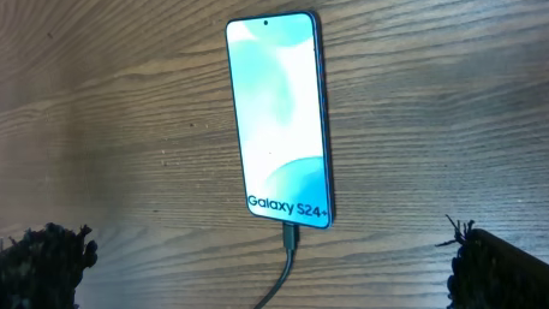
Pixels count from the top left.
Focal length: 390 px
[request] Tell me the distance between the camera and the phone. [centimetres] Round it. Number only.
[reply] 28
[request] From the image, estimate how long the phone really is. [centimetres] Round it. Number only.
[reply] 16
